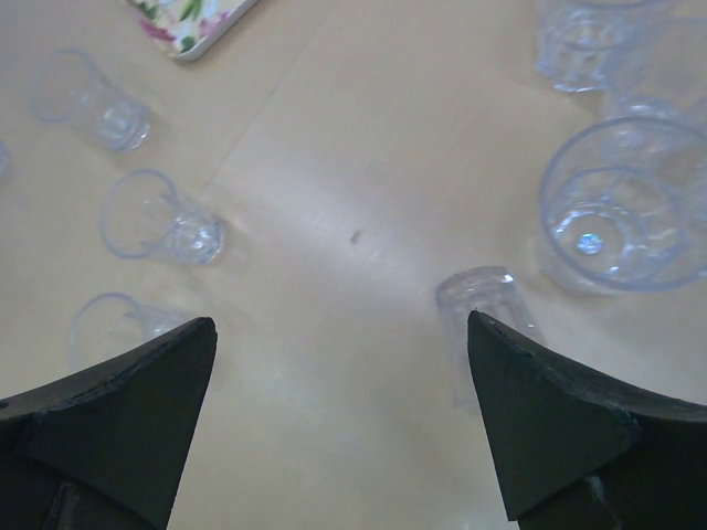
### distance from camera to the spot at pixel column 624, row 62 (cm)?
29.6 cm

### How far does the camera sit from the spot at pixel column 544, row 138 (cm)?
30.2 cm

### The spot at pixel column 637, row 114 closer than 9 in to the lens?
no

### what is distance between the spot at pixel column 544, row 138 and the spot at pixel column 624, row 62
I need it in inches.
2.9 in

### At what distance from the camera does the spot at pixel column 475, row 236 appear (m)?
0.302 m

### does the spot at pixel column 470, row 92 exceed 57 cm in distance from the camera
no

